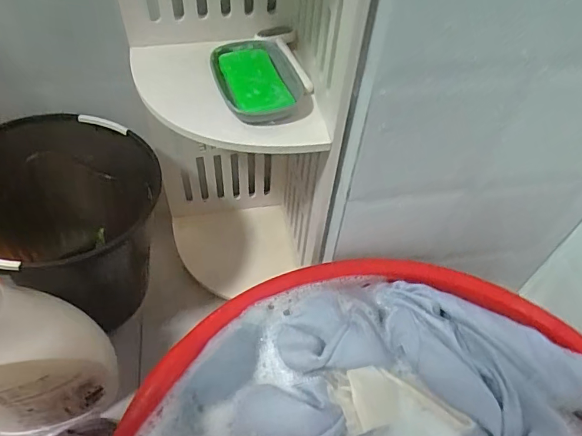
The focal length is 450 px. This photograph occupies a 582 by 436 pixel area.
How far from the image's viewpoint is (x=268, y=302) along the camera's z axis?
1.682 feet

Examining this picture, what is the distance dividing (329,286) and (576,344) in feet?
0.880

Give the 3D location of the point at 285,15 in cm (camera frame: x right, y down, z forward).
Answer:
(-0.7, -24.1, 53.3)

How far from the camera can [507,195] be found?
20.17 inches

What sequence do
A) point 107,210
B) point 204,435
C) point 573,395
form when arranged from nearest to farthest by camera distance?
point 204,435 < point 573,395 < point 107,210

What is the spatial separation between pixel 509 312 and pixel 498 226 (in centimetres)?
10.9

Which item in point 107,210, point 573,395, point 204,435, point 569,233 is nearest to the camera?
point 204,435

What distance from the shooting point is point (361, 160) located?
45.6 centimetres

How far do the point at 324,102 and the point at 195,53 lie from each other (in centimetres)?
20.6

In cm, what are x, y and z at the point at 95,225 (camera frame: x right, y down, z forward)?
(-33.4, 1.3, 75.0)

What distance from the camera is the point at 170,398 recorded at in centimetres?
43.0

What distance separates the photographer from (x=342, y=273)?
21.39 inches

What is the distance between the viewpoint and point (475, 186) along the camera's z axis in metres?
0.491

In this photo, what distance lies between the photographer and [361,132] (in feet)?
1.418

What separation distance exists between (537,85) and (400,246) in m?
0.234

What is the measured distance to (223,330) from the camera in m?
0.488

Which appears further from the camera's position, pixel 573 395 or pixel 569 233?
pixel 569 233

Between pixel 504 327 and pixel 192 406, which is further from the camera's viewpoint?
pixel 504 327

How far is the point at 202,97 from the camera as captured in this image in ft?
1.621

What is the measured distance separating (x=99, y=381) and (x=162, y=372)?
16.2 cm

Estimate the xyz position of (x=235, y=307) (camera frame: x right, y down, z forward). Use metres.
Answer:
(-0.063, 0.101, 0.502)

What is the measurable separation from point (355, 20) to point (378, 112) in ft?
0.268

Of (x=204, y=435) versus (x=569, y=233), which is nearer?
(x=204, y=435)
